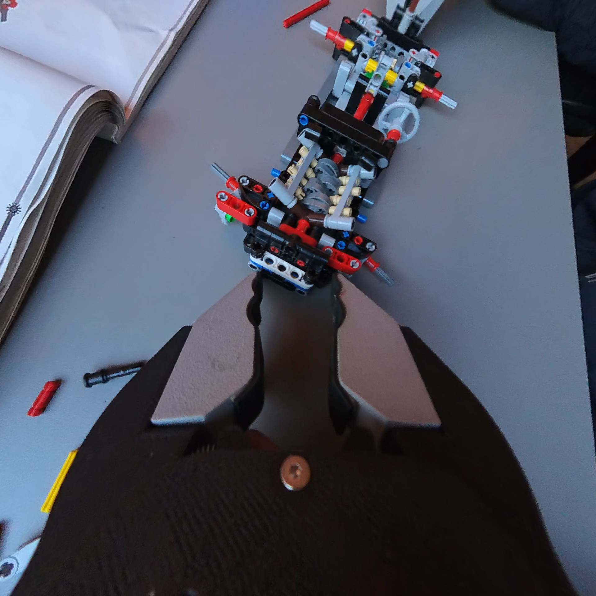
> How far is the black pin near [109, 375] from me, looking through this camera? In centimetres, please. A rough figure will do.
approx. 12 cm
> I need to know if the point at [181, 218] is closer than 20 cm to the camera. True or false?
true
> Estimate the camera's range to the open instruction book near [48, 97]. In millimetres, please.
approx. 129 mm
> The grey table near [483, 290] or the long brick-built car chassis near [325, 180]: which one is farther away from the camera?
the grey table
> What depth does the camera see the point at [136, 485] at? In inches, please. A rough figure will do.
approx. 2 in
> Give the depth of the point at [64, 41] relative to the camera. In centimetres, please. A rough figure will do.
approx. 17 cm
